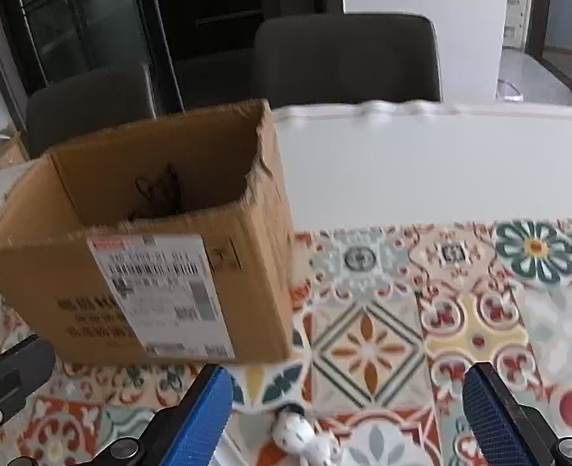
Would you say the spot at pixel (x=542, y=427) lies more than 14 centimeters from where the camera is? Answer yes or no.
no
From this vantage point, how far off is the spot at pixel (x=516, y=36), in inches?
112.0 inches
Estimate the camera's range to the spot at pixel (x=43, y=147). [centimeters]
76.9 centimeters
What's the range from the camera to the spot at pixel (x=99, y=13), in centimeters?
136.5 centimeters
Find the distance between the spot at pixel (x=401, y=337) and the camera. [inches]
12.0 inches
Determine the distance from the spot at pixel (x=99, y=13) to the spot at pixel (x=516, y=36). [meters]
3.341 meters
